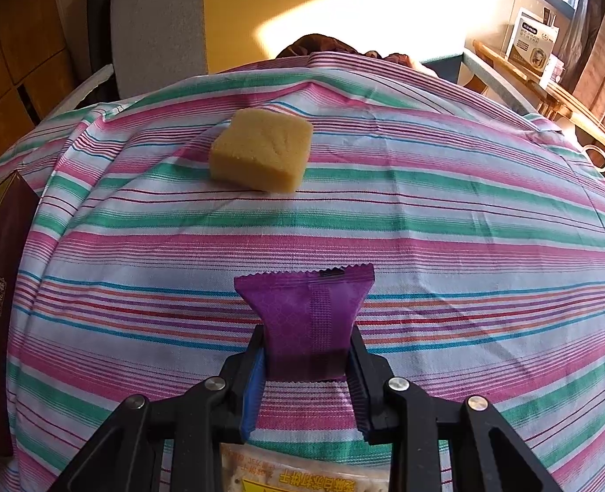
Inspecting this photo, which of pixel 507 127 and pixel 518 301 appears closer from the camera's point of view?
pixel 518 301

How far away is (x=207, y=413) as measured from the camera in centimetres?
6.2

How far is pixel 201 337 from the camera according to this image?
0.426 feet

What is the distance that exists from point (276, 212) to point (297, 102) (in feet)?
0.418

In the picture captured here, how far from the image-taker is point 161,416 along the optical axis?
64 mm

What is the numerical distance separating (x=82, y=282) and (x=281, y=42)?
0.761 metres

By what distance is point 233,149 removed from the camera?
0.162 m

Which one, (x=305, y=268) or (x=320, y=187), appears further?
(x=320, y=187)

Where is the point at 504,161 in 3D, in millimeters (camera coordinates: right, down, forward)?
(215, -94, 220)

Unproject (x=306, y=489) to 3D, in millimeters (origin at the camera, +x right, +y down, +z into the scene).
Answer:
(1, 97, 76)

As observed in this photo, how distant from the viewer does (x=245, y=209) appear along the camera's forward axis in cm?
17.7

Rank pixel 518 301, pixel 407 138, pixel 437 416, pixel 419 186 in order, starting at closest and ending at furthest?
1. pixel 437 416
2. pixel 518 301
3. pixel 419 186
4. pixel 407 138

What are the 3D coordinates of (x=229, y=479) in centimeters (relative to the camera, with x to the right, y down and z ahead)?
(-3.1, 9.5, 7.7)

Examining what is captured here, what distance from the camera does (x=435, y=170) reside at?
0.200 meters

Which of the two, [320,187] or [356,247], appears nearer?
[356,247]

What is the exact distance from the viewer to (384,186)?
190mm

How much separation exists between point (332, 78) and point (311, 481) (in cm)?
30.5

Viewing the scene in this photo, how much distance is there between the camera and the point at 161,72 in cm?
64.9

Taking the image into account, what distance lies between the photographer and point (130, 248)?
0.158 meters

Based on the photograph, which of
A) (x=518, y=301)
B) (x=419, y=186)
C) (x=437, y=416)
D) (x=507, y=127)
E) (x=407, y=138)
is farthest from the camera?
(x=507, y=127)

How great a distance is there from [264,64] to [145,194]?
0.251m

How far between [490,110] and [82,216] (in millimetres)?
518

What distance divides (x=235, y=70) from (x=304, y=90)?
162mm
